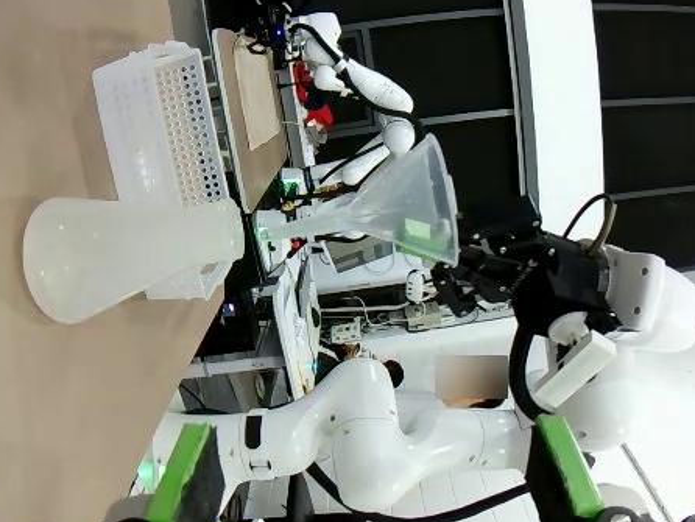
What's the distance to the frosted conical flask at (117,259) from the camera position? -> 39.7 cm.
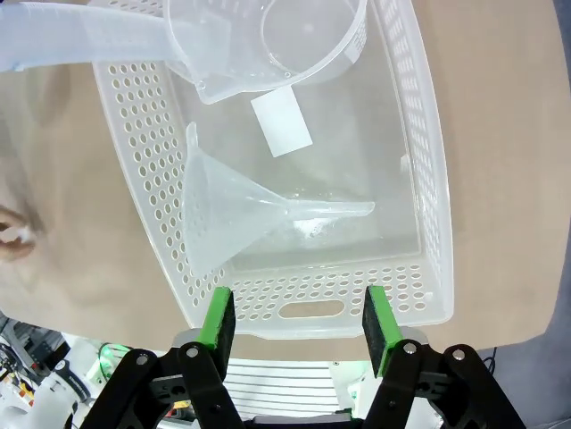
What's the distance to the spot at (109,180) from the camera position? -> 32.6 cm.
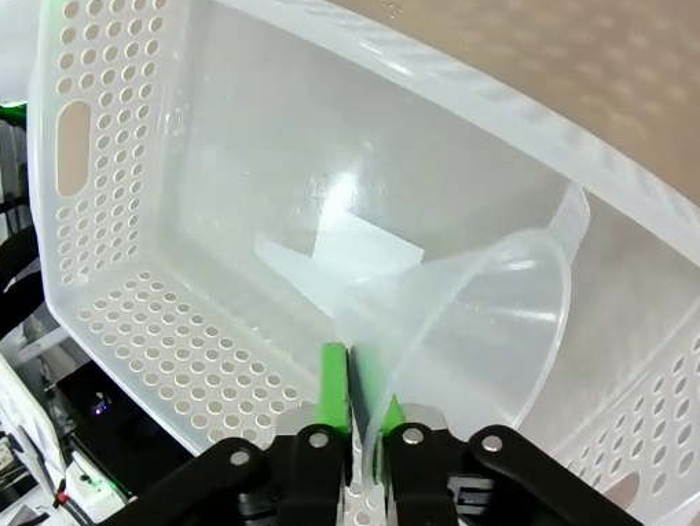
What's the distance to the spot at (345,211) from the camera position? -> 21.7 cm.
